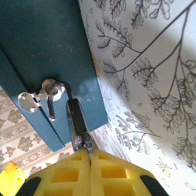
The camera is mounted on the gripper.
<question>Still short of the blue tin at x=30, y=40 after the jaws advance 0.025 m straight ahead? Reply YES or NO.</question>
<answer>YES</answer>
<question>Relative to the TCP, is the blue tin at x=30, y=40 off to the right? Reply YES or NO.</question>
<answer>NO</answer>
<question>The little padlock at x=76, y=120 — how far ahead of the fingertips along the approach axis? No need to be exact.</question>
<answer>2 cm</answer>
